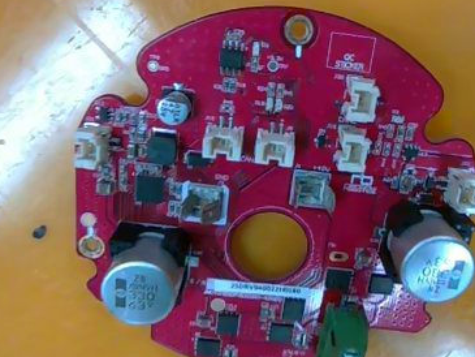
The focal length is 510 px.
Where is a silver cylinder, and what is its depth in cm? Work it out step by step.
Location: (145, 282)
Edges: (110, 311), (173, 259)
Size in the image = sqrt((173 - 110)^2 + (311 - 259)^2) = 82 px
Real size ≈ 1.7 cm
Distance = focal length * real size / size in the image = 510 * 1.7 / 82 = 10.6 cm
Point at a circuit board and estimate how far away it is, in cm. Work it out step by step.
Location: (331, 129)
Edges: (81, 129), (383, 224)
Size in the image = sqrt((383 - 81)^2 + (224 - 129)^2) = 317 px
Real size ≈ 7.0 cm
Distance = focal length * real size / size in the image = 510 * 7.0 / 317 = 11.3 cm
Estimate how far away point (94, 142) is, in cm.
10.4
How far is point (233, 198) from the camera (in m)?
0.117
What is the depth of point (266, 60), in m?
0.107
